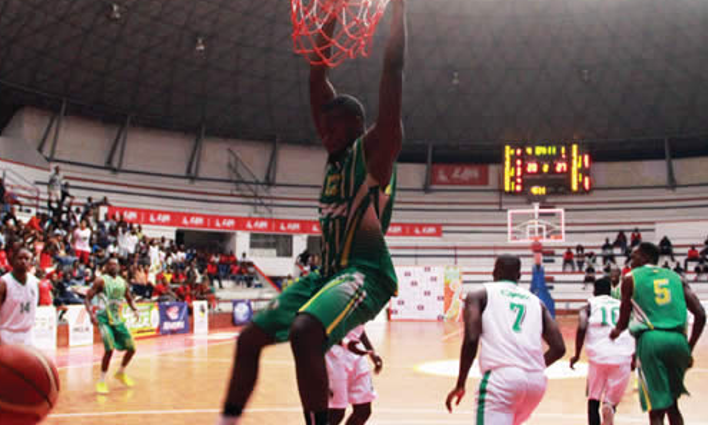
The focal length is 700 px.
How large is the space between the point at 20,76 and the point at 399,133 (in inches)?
1126

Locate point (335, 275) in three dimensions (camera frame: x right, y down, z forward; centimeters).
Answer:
(-9, 30, 336)

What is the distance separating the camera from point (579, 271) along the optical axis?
118 feet

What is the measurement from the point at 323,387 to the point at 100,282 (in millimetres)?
9372

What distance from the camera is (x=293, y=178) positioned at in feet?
129

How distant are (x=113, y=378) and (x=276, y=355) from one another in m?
4.94

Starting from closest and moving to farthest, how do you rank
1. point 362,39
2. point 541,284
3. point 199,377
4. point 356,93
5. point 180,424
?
1. point 362,39
2. point 180,424
3. point 199,377
4. point 541,284
5. point 356,93

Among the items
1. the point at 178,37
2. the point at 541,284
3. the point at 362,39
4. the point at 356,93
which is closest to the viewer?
the point at 362,39

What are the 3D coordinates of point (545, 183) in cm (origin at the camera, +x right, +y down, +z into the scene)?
(1003, -150, 3619)

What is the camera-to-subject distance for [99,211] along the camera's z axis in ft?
91.5

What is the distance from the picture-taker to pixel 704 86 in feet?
110

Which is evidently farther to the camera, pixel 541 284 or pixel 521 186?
pixel 521 186

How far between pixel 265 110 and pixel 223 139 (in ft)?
11.5

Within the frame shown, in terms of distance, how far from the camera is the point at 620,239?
35.8 m

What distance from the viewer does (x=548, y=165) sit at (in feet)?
118

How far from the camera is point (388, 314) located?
31.7 metres

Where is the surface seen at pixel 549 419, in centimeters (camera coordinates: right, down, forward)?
(245, 259, 870)

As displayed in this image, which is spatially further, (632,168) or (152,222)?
(632,168)

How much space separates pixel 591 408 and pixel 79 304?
15.8 metres

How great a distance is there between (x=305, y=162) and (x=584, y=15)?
17.0 meters

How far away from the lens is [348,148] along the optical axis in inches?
139

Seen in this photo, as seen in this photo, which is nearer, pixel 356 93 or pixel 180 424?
pixel 180 424

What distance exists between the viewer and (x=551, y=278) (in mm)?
36024
